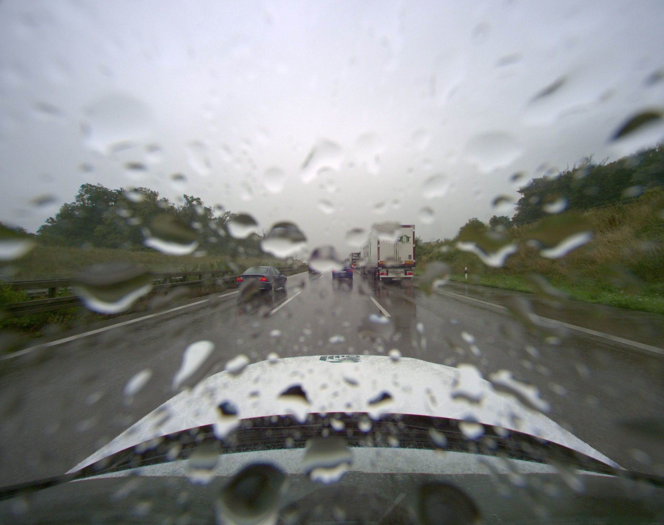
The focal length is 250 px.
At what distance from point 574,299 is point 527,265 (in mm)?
8344

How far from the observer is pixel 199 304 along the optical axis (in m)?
9.86

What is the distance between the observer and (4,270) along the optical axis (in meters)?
5.18

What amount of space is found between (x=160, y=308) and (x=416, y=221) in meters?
14.8

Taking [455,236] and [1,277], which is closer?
[1,277]

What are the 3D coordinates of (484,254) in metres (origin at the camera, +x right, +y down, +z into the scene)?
(13.42, -0.57, 22.53)

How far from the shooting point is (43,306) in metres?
5.94

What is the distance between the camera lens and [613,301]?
27.0 ft

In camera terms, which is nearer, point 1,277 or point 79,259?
point 1,277

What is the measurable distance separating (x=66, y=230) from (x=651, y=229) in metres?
111

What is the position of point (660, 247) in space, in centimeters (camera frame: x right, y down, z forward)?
(1404, -57, 1078)

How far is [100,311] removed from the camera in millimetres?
7921

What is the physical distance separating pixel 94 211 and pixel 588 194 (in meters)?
149

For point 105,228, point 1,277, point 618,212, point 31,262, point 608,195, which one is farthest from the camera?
point 608,195

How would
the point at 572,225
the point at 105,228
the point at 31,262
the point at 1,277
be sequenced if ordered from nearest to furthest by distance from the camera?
the point at 1,277
the point at 572,225
the point at 31,262
the point at 105,228

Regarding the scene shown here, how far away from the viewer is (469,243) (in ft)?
103

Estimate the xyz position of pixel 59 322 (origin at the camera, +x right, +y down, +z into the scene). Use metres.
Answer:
(-6.87, 1.50, 6.16)

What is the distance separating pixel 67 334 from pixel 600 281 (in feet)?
63.8

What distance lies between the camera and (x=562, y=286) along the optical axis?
34.9 ft

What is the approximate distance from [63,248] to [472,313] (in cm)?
5228

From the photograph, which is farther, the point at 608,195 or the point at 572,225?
the point at 608,195

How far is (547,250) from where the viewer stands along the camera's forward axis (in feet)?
55.7

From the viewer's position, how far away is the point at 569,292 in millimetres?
9981
